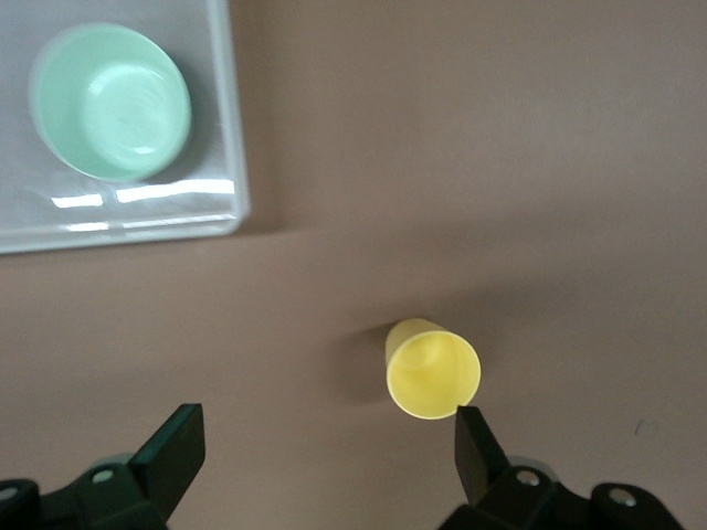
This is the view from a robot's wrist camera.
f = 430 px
[request] Determine the vertical component, in the gripper camera image, of the green bowl located at [108, 96]'s offset from the gripper's pointing line. Report lengths in centimeters. Use signs: + is up.
[reply] 19.6
[request] Which way is the green bowl located at [108, 96] from the fingertips, left or right, and how far (centimeters)? Positive means right.
[reply] -21.0
[request] Approach-axis distance from fingertips to the cup located at [433, 367], please. Report lengths in centimeters.
[reply] 24.5
[request] how far in front of the tool tip is the green bowl located at [108, 96], along the approach
Report lengths in centimeters.
[reply] 22.9
[request] is the cup located at [433, 367] on the gripper's right side
True or false?
[reply] true
